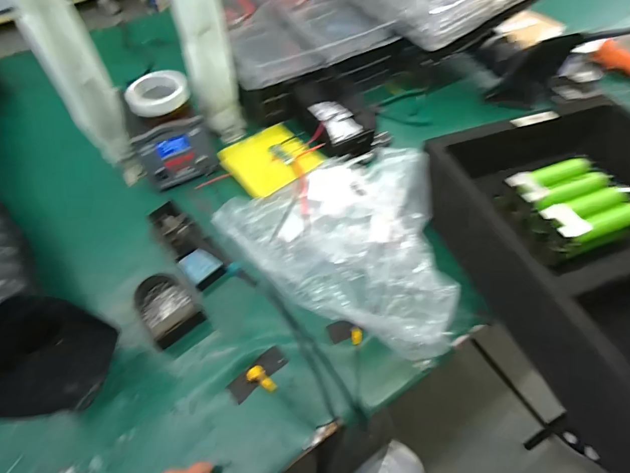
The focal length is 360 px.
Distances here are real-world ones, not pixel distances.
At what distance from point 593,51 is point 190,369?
3.816 ft

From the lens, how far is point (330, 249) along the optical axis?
0.528 meters

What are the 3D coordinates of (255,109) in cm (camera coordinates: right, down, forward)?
(-12.3, -25.9, 73.3)

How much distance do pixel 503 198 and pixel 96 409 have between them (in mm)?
674

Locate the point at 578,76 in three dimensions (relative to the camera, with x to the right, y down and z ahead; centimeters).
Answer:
(61.6, -37.6, 87.6)

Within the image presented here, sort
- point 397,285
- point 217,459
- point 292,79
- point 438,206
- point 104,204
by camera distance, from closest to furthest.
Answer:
point 217,459 → point 397,285 → point 438,206 → point 292,79 → point 104,204

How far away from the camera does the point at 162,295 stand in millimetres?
550

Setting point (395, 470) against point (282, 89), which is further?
point (282, 89)

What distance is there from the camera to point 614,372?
0.376 meters

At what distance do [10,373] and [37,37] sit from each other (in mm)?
439

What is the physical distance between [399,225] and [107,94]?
0.518m

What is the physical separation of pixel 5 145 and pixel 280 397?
0.878 meters

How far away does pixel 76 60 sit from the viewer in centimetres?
50.7

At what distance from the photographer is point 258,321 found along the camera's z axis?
0.542 m

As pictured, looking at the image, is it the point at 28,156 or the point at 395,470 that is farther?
the point at 28,156

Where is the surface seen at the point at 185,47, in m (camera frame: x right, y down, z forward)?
(-0.221, -0.322, 0.607)

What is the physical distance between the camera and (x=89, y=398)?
46.4 cm

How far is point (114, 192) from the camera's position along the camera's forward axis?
1248mm

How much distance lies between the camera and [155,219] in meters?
0.569

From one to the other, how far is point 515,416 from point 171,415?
115.8cm

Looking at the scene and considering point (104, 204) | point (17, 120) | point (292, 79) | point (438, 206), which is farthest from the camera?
point (104, 204)

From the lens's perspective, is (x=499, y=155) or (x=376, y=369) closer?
(x=376, y=369)

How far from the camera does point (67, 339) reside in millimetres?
487
